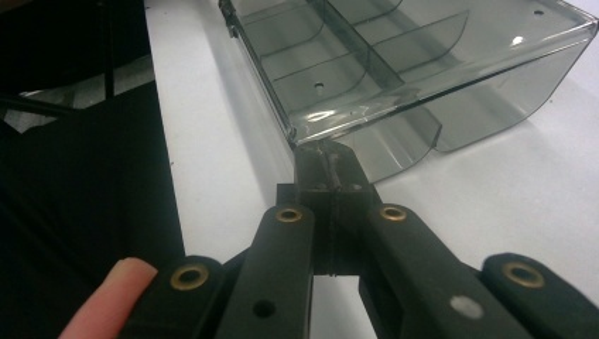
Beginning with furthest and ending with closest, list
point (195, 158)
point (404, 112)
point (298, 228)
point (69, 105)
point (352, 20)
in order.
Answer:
point (69, 105)
point (352, 20)
point (195, 158)
point (404, 112)
point (298, 228)

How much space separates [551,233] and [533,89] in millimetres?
59

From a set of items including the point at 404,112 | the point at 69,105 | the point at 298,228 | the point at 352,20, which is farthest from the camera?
the point at 69,105

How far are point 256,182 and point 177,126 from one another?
0.223 feet

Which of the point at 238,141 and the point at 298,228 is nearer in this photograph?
the point at 298,228

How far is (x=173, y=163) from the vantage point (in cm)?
16.6

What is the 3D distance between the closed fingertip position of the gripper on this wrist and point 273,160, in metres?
0.052

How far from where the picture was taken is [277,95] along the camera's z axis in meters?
0.115

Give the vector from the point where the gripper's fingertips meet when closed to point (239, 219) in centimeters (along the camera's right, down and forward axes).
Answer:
(-3.6, 1.7, 2.8)

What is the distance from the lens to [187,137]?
176 mm

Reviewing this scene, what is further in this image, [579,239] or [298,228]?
[579,239]

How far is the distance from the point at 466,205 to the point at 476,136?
34 mm

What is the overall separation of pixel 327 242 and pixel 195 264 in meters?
0.034

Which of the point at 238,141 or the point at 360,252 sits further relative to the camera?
the point at 238,141

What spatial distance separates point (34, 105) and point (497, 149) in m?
1.472

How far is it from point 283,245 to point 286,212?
0.013 meters

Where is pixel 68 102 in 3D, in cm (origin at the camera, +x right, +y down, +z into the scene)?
(-91.5, -26.5, 120.9)

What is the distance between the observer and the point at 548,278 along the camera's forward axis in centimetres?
5.6

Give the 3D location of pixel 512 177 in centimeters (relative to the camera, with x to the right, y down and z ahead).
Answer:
(9.3, 0.4, 13.4)

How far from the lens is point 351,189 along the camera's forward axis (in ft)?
0.260

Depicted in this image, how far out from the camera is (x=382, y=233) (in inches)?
2.64

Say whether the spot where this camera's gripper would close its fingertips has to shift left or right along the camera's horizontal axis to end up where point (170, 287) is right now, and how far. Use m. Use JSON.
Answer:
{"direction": "left", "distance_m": 0.032}

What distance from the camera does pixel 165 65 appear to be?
0.728ft

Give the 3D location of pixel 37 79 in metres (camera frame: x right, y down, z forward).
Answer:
(-0.988, -0.338, 1.152)

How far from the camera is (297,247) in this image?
0.063 m

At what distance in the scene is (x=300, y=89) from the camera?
0.594 ft

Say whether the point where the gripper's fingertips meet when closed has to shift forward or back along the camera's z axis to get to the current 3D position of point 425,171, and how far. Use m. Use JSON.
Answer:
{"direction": "forward", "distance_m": 0.028}
